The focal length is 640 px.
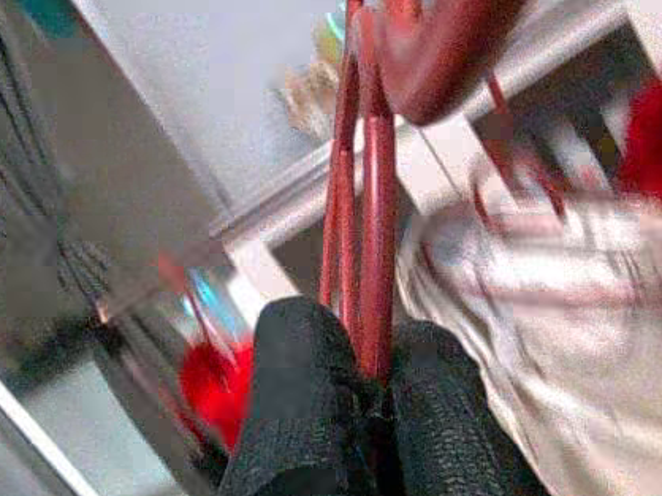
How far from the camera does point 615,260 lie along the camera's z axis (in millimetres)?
409

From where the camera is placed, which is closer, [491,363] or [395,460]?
[395,460]

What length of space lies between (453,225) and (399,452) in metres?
0.457

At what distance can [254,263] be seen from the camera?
3.249 ft

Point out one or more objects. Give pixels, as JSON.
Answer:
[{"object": "red hanger", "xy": [365, 149]}]

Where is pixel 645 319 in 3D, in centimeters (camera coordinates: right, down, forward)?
(20.4, 4.7, 41.8)

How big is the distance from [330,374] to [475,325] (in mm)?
484

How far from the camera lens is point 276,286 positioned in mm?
1002

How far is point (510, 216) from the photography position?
1.515ft

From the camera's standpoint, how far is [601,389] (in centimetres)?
47.8

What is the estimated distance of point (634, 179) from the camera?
523 millimetres

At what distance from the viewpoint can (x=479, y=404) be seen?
71mm

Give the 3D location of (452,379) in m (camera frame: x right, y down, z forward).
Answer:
(0.014, 0.016, 0.075)

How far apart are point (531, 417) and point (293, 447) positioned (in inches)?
19.69

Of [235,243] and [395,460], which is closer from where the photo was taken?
[395,460]

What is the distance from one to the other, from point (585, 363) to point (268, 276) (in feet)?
1.961

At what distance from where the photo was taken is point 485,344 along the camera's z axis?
0.535 metres
